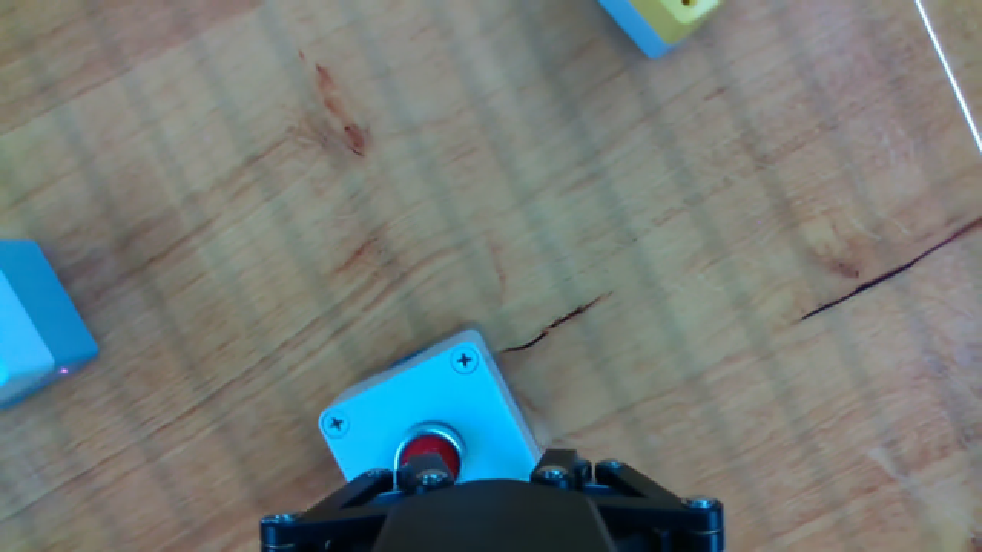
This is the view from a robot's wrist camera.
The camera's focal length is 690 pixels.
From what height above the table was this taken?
About 37.3 cm

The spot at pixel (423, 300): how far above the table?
About 0.0 cm

